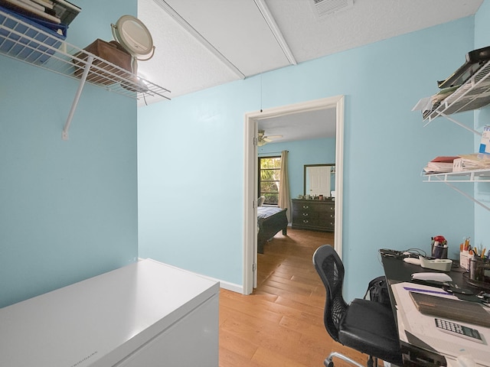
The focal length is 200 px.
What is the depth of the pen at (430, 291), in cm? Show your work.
Opposite edges: (404, 289), (451, 294)
Actual size across the line of sight ≈ 24.7 cm
Apparent size = √((451 − 404)² + (294 − 289)²) = 47 px
Distance = focal length × actual size / apparent size = 200 × 24.7 / 47 = 105.1 cm
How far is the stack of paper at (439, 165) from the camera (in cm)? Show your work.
Opposite edges: (423, 170), (458, 157)
Actual size across the line of sight ≈ 23.0 cm
Apparent size = √((458 − 423)² + (170 − 157)²) = 37 px
Distance = focal length × actual size / apparent size = 200 × 23.0 / 37 = 124.3 cm
